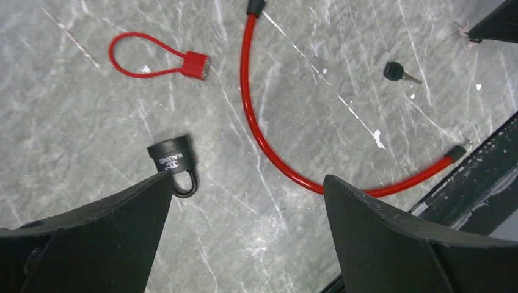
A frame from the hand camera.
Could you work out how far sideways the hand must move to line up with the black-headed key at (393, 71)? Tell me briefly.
Looks like 20.6 centimetres to the right.
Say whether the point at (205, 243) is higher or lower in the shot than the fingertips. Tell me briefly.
In the shot, the point at (205, 243) appears lower than the fingertips.
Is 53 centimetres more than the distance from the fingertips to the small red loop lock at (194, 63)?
Yep.
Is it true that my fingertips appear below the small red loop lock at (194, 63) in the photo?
Yep.
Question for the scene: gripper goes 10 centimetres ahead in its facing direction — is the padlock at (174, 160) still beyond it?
Yep.
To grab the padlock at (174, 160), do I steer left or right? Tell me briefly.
From what I can see, left.
